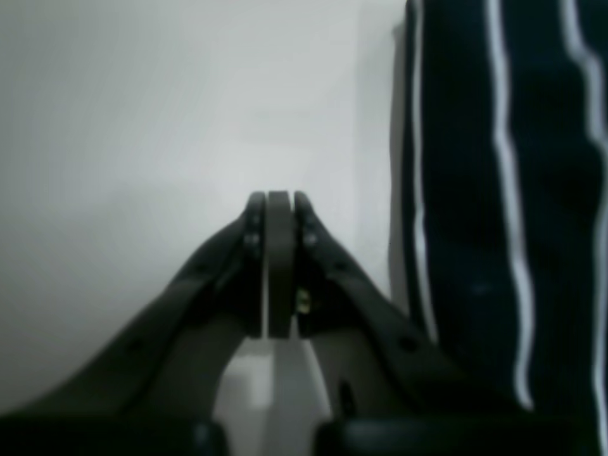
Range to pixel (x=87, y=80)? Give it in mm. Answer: It's 160 mm away.
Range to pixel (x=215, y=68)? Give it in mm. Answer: It's 163 mm away.
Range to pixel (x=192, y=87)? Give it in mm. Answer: It's 160 mm away.
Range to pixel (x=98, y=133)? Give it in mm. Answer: It's 154 mm away.
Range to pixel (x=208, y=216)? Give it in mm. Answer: It's 149 mm away.
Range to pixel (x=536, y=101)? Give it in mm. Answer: It's 161 mm away.
